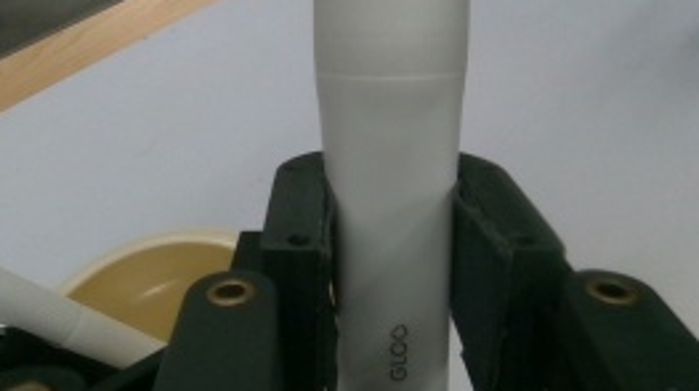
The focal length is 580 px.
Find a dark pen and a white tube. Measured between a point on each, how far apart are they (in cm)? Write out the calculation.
Dark pen: pixel (1, 347), depth ~ 14.5 cm
White tube: pixel (25, 307), depth ~ 14.8 cm
Offset across the image ~ 1.1 cm
Depth offset = 14.8 - 14.5 = 0.3 cm
Straight-line distance = sqrt(offset across the image**2 + depth offset**2) = sqrt(1.1**2 + 0.3**2) = 1.1 cm
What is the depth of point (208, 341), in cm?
6.2
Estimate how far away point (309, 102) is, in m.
0.371
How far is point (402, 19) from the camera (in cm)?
8.0
